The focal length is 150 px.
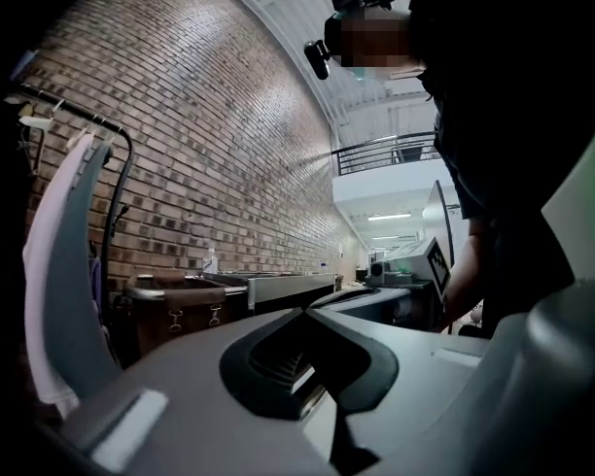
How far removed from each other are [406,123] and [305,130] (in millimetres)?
3923

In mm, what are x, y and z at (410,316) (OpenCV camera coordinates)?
(126, 87, 126)

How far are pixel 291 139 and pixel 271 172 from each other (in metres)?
0.763

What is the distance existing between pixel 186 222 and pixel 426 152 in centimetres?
414.2

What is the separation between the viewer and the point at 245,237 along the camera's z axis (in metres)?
1.012

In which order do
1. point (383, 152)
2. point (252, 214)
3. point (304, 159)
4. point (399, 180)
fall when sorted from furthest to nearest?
point (383, 152) → point (399, 180) → point (304, 159) → point (252, 214)

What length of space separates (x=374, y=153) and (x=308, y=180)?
7.325ft

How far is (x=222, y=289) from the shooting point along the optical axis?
0.363 meters

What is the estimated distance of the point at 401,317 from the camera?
12.6 cm

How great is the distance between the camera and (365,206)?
3.190 m

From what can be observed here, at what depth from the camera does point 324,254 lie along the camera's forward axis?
2366mm

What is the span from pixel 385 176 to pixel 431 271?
3148mm

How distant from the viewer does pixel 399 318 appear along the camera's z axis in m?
0.126

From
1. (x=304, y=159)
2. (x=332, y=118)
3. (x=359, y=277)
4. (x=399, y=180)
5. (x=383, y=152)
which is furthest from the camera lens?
(x=359, y=277)

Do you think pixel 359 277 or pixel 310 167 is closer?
pixel 310 167

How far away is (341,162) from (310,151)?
1.395m

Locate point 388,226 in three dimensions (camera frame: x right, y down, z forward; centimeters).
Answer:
(302.2, -38.2, 440.3)

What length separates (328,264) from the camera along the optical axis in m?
2.492

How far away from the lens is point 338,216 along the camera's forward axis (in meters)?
3.338

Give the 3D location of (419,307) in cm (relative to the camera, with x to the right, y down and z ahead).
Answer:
(13.6, 7.8, 12.5)

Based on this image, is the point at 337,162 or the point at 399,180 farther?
the point at 337,162

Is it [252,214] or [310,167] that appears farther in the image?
[310,167]

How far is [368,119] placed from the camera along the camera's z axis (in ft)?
11.546
